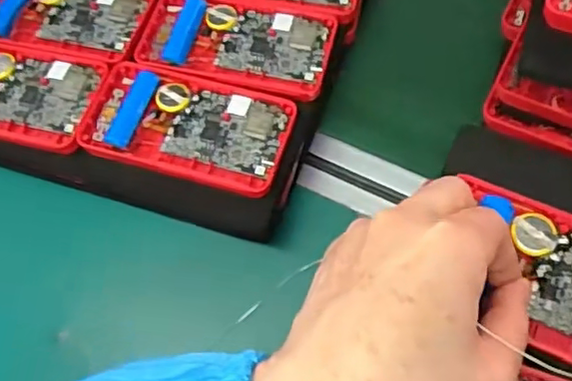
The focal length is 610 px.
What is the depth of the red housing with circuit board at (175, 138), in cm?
36.0
